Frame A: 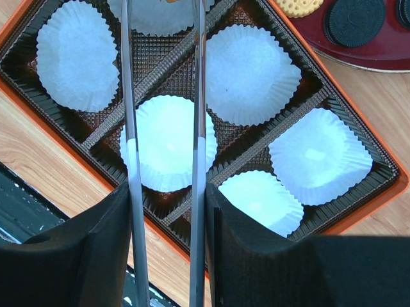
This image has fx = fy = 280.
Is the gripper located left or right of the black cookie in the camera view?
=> left
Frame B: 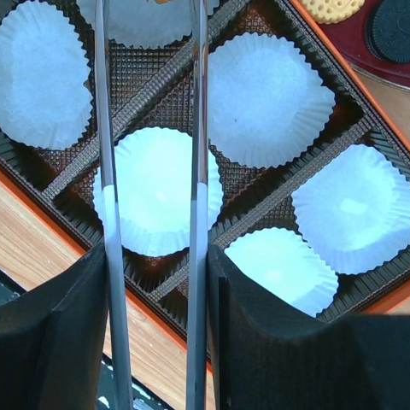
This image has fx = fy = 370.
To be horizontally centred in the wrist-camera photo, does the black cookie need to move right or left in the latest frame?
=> left
